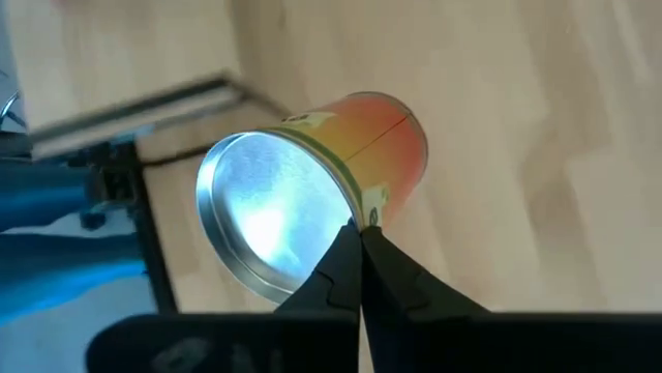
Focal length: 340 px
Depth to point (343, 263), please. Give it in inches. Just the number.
2.9
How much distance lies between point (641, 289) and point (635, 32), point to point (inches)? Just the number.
9.7
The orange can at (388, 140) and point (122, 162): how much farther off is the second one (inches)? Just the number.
10.8
